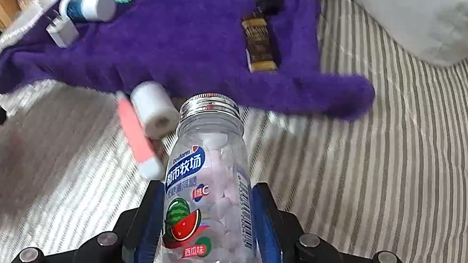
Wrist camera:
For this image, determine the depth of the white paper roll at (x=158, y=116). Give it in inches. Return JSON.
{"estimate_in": 7.3}
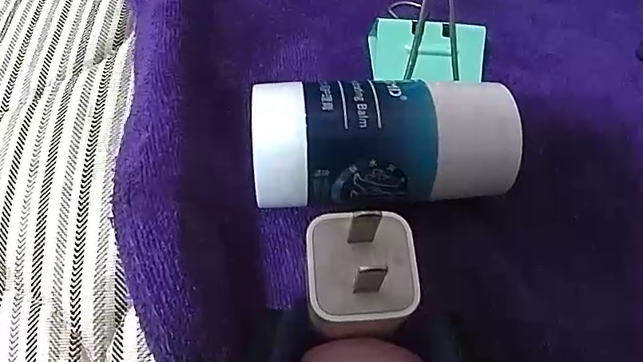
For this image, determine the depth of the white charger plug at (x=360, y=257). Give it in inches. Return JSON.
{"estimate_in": 4.6}
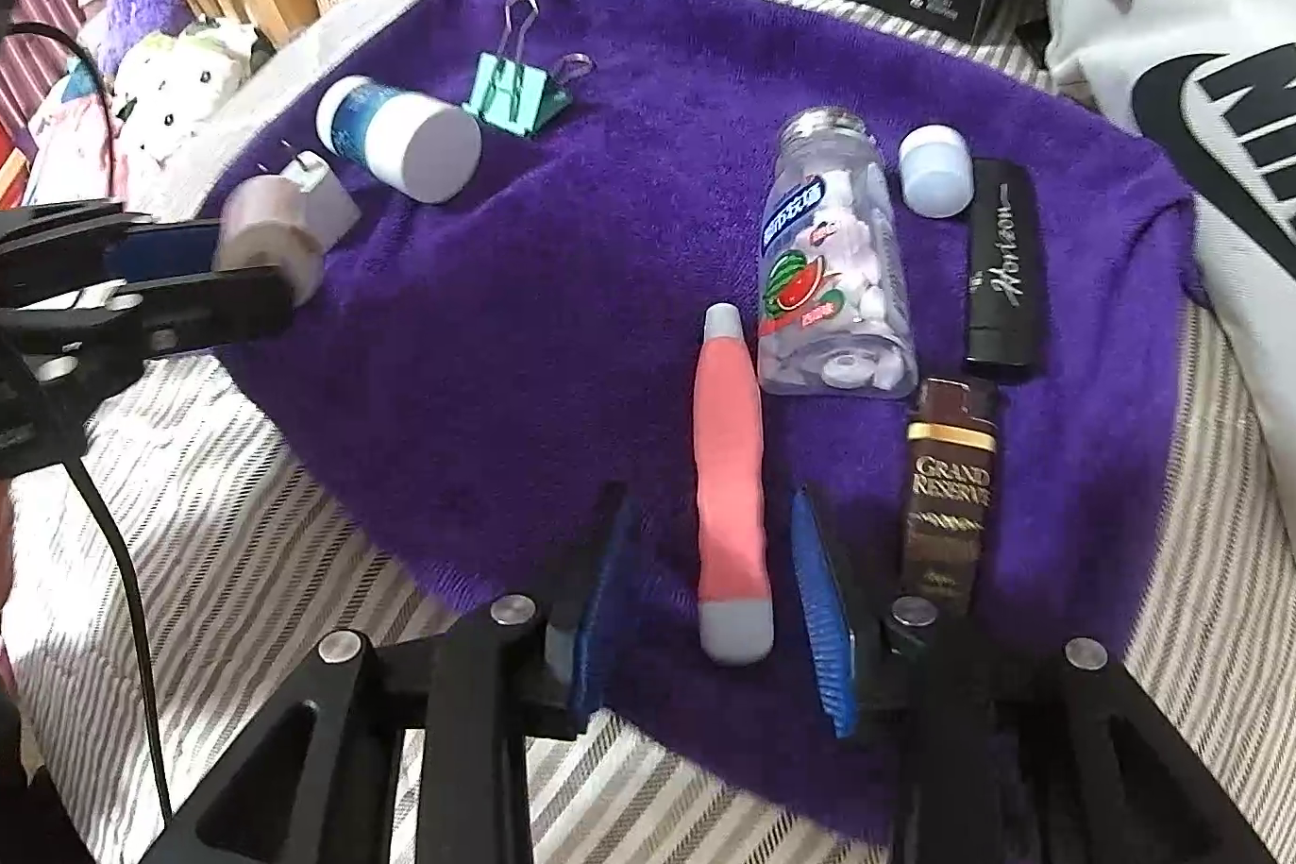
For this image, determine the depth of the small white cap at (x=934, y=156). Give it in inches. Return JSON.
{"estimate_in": 6.4}
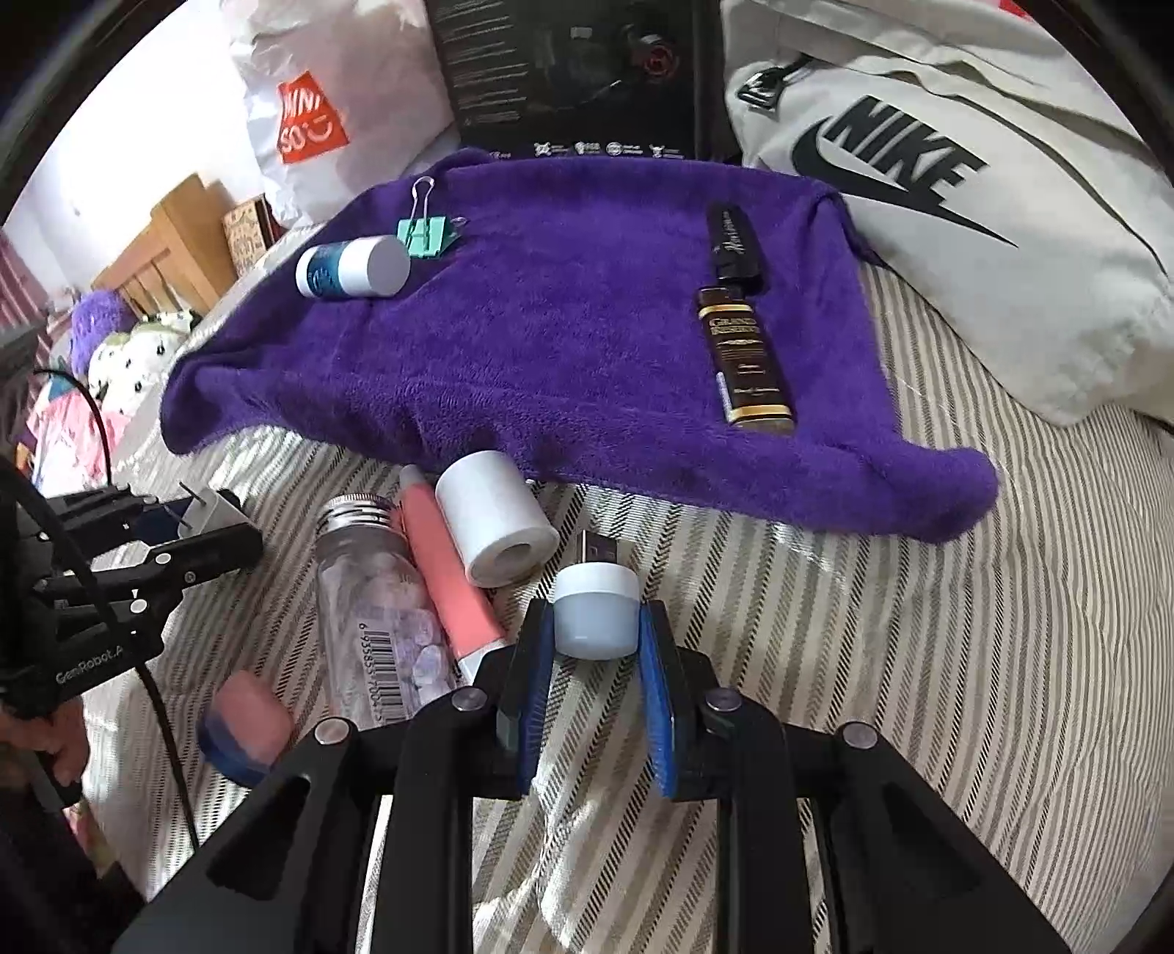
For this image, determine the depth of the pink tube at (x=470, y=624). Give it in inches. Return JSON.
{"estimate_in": 4.8}
